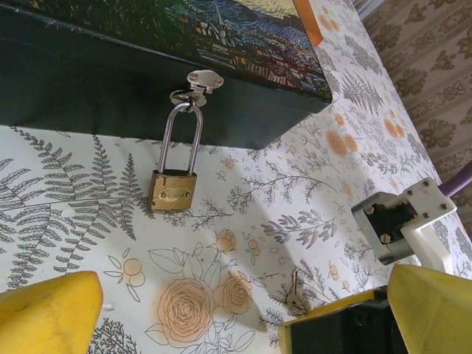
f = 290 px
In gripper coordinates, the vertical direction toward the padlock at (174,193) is down.
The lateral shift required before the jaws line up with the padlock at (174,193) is 4.5 centimeters left.
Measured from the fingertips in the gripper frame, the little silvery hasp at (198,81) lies 2.5 centimeters left, 5.0 centimeters up and 10.0 centimeters forward.
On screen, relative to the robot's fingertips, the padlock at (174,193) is higher.
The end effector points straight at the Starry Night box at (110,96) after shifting 7.4 centimeters left and 4.3 centimeters up.
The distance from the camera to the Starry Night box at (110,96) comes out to 16.1 centimeters.
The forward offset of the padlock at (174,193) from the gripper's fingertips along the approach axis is 9.7 centimeters.
